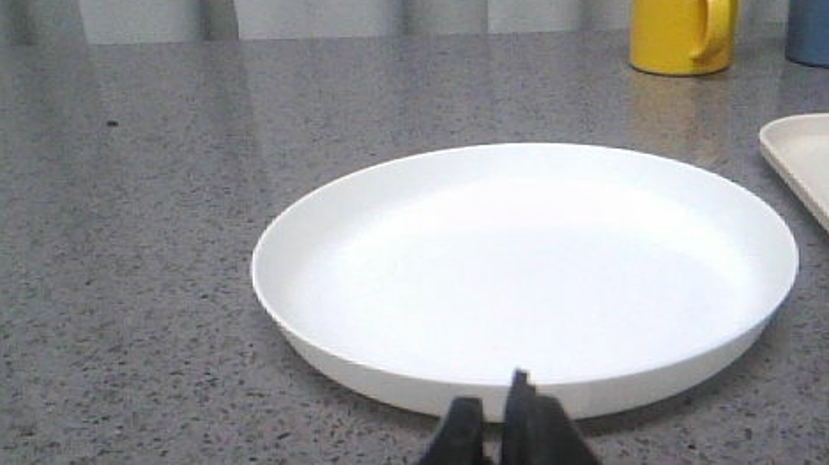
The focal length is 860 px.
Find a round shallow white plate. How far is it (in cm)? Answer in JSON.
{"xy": [607, 273], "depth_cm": 31.4}
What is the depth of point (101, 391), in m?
0.260
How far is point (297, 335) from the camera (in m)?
0.245
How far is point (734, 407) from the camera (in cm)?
24.2
